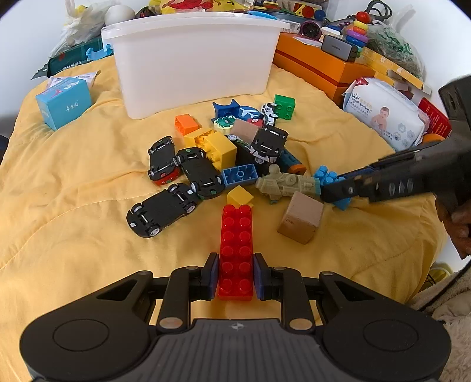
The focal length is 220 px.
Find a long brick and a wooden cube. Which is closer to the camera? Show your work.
Long brick: pixel (237, 250), depth ≈ 14.4 cm
Wooden cube: pixel (302, 217), depth ≈ 16.6 cm
Depths: 14.4 < 16.6
Closer: long brick
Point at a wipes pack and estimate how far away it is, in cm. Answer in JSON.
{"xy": [386, 113], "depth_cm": 28.7}
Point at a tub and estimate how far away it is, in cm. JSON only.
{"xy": [194, 59], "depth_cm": 23.1}
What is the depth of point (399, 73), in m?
0.306
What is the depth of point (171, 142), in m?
0.222
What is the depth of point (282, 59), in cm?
42.8
